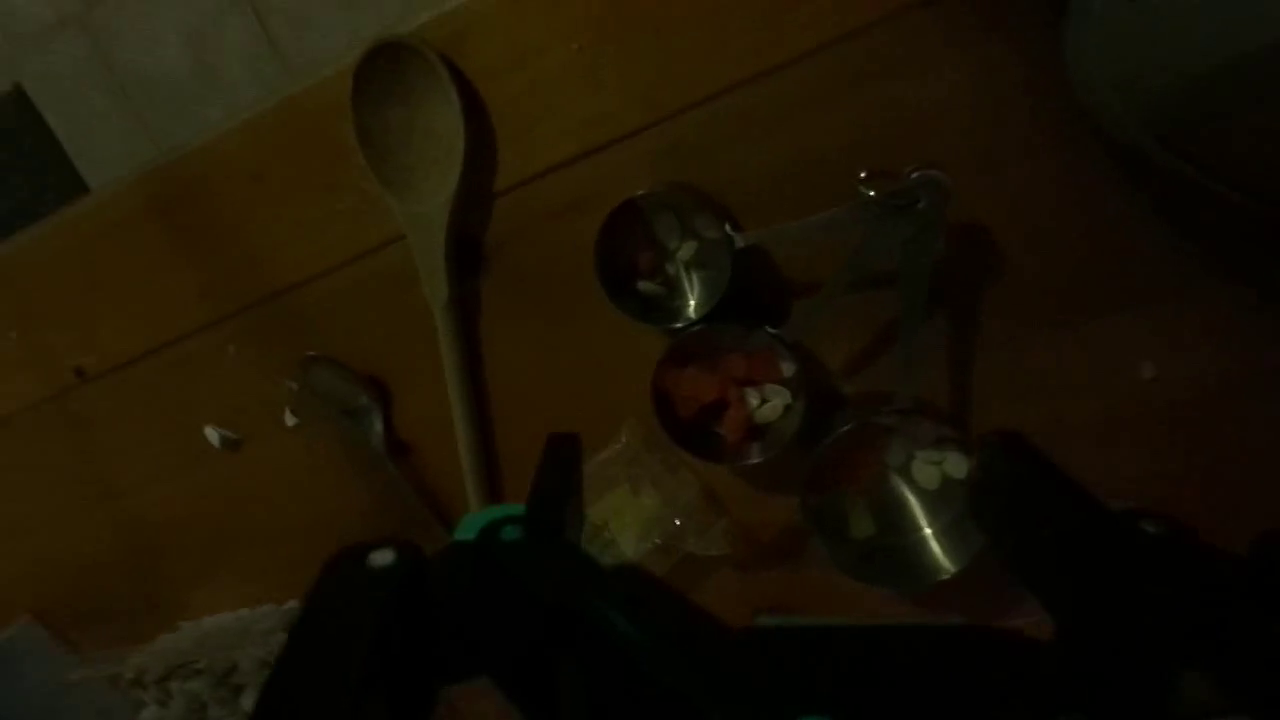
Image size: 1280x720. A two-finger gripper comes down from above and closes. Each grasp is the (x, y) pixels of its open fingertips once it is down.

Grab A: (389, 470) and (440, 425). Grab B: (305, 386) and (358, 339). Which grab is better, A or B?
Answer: B

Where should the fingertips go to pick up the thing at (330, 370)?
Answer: [[297, 392], [408, 385]]

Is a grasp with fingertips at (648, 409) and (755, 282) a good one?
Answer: Yes

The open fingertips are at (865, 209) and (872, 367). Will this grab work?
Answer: No

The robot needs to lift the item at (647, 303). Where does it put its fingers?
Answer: [[642, 403], [782, 301]]

